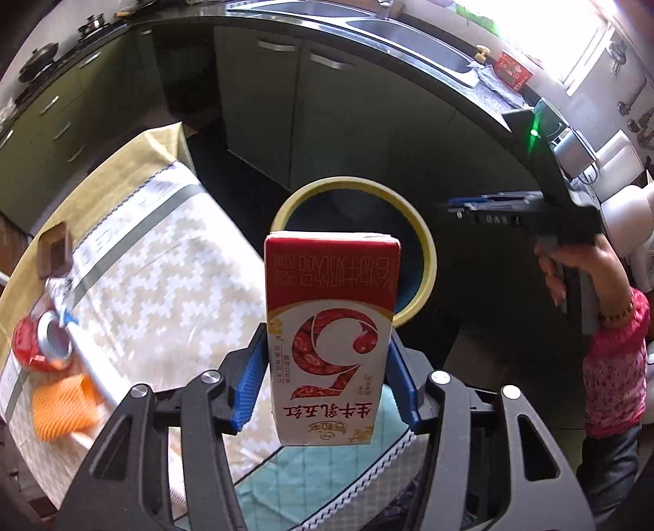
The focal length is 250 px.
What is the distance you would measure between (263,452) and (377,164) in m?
0.673

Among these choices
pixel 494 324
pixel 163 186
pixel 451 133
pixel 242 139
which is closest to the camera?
pixel 163 186

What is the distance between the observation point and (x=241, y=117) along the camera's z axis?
816 millimetres

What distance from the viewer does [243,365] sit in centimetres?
8.3

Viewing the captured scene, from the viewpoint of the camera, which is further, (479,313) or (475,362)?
(475,362)

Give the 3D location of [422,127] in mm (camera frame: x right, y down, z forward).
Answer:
(213, -309, 459)

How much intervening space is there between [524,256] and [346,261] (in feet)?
2.284

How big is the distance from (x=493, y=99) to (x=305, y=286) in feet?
2.042

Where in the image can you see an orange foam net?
(61,409)

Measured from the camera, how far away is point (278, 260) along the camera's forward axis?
91mm

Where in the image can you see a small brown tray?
[55, 249]

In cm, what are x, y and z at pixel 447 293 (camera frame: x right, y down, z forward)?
(48.3, 10.0, 90.0)

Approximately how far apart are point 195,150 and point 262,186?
48.4 centimetres

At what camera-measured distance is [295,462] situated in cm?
18.5

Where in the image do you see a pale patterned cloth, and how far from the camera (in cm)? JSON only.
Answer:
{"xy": [164, 278], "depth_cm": 22.7}

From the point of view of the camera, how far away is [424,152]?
0.509 m

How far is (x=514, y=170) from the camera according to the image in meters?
0.382

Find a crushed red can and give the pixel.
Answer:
(41, 339)

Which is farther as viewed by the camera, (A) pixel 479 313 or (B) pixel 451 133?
(A) pixel 479 313

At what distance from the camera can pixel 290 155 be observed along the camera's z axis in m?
0.844

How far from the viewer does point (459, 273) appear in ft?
2.537
